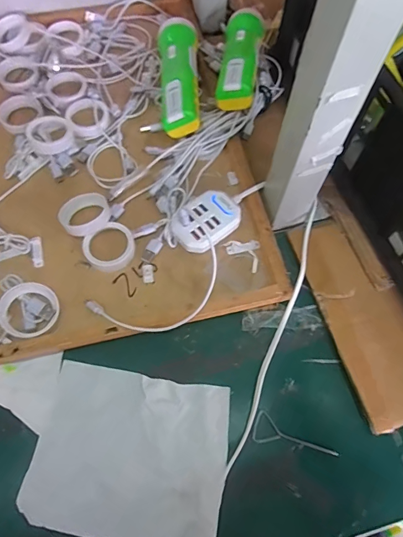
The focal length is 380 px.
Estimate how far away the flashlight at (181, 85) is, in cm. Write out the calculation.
Edges: (177, 17), (180, 138)
Physical size ≈ 15.1 cm
Size in pixels = √((180 - 177)² + (138 - 17)²) = 121 px
Distance from the camera = focal length · physical size / size in pixels = 380 · 15.1 / 121 = 47.4 cm
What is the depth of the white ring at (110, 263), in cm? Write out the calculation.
Edges: (81, 247), (135, 247)
Physical size ≈ 5.6 cm
Size in pixels = 135 - 81 = 54 px
Distance from the camera = focal length · physical size / size in pixels = 380 · 5.6 / 54 = 39.4 cm
